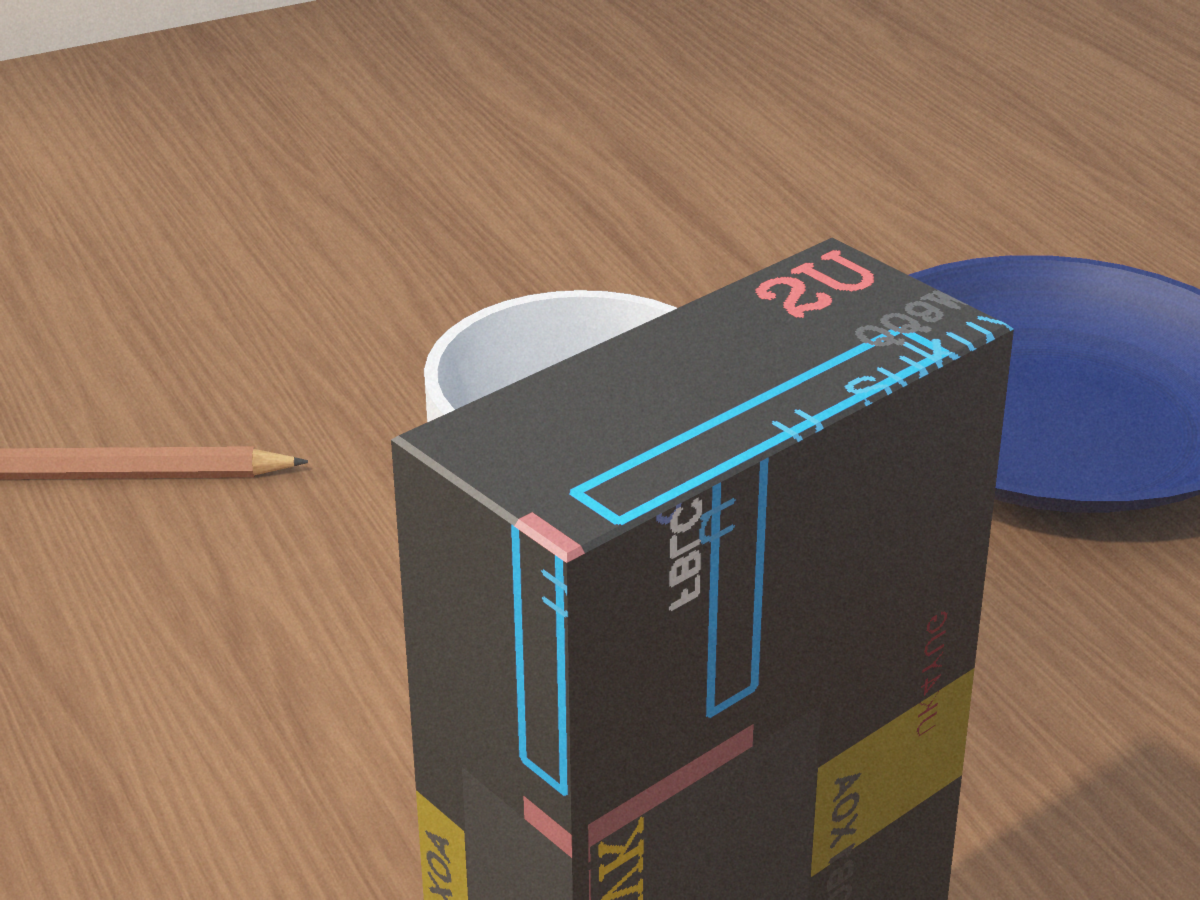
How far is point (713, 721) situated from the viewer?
1.088 ft

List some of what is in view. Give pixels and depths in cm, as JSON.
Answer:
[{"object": "bowl", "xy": [1090, 380], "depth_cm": 65.0}]

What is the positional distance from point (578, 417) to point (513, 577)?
0.094 ft

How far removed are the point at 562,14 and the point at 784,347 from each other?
579 millimetres

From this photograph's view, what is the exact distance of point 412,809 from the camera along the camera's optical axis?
1.662 feet

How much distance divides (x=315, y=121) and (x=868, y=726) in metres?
0.498

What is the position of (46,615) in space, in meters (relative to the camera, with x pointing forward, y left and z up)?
(0.567, 0.143, -0.043)

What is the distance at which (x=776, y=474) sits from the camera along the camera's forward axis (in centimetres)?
31.5

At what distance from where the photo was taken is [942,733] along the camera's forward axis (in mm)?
381

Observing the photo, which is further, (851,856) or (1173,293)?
(1173,293)

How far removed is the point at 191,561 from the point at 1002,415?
11.61 inches

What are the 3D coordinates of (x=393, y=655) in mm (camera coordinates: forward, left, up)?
(553, 52, -52)

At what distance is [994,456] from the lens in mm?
353

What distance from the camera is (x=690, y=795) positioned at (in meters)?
0.336

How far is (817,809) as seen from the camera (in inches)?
14.32

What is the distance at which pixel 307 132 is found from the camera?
2.627ft

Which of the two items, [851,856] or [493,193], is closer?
[851,856]

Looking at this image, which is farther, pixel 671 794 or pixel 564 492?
pixel 671 794
